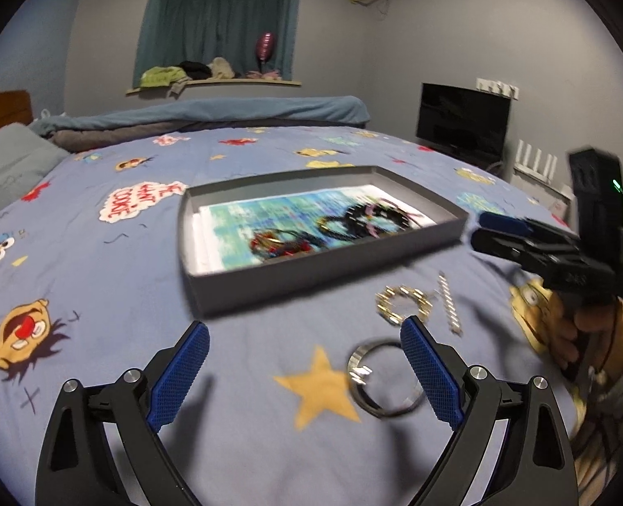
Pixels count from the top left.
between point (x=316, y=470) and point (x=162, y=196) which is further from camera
Point (x=162, y=196).

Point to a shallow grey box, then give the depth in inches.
(x=232, y=288), 6 inches

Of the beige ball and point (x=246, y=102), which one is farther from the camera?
This image doesn't seem to have a beige ball in it.

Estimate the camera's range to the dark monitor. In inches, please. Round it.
49 inches.

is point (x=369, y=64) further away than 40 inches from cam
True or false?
True.

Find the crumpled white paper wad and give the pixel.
The camera can't see the crumpled white paper wad from here.

